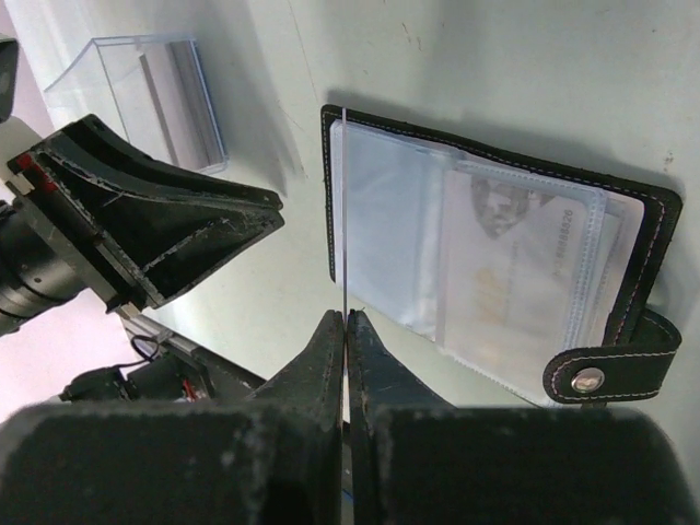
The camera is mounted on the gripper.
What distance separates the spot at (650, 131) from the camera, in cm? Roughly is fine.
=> 14
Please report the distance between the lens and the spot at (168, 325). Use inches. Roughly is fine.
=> 25
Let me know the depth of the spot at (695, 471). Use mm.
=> 161
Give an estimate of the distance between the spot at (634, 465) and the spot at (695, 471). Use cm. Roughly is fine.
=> 17
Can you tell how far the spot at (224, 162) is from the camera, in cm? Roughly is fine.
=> 34
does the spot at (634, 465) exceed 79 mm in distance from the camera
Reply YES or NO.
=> NO.
